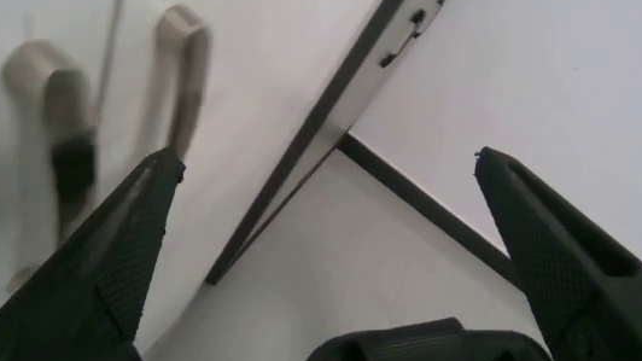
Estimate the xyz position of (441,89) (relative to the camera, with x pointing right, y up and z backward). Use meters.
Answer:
(0.291, 0.221, -0.977)

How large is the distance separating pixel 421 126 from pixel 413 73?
0.142 metres

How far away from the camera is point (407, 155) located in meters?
1.099

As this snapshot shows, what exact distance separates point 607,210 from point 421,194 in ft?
1.446

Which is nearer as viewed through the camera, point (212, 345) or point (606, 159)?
point (212, 345)

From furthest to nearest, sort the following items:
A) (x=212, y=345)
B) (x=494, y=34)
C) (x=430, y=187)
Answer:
(x=430, y=187) → (x=494, y=34) → (x=212, y=345)

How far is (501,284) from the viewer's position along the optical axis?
116.2 cm

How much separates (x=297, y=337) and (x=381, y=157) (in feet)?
1.785

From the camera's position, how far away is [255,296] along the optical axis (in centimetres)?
82.2

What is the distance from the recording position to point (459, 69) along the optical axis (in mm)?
940

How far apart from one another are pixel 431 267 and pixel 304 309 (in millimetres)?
442

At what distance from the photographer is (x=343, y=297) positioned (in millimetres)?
914

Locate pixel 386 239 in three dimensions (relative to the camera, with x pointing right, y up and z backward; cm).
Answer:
(18.0, -16.4, -111.1)

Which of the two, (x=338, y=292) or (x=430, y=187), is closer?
(x=338, y=292)

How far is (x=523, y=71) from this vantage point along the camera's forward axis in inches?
35.45

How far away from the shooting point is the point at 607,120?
89.2 cm

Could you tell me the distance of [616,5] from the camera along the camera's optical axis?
785 millimetres
